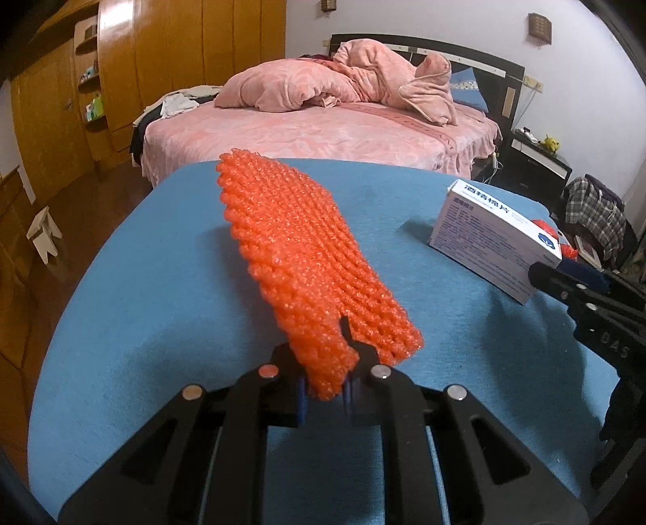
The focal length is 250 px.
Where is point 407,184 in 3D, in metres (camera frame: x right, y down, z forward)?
(0.098, -0.096, 0.272)

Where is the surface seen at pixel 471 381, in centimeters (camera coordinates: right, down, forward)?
(8.8, 6.9, 11.8)

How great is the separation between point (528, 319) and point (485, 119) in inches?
71.66

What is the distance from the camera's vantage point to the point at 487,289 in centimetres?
16.7

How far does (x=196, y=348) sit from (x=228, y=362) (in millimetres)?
23

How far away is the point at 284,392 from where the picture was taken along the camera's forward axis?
7.0cm

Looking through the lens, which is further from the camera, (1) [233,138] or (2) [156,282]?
(1) [233,138]

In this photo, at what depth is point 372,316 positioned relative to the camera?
0.402 ft

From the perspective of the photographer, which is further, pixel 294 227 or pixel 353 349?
pixel 294 227

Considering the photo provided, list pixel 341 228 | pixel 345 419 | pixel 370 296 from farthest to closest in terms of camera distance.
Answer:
pixel 341 228
pixel 370 296
pixel 345 419

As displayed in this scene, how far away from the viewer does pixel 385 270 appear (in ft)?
0.583

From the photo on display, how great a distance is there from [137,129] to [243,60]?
2.107m

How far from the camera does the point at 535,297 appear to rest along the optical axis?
162mm

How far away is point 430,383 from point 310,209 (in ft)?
0.408

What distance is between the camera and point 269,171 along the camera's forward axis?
14.4cm

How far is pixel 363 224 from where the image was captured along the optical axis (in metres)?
0.214

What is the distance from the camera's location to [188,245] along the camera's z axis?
19.0 cm

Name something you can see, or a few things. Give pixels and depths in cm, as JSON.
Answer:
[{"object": "blue bench", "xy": [161, 282], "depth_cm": 16.0}]
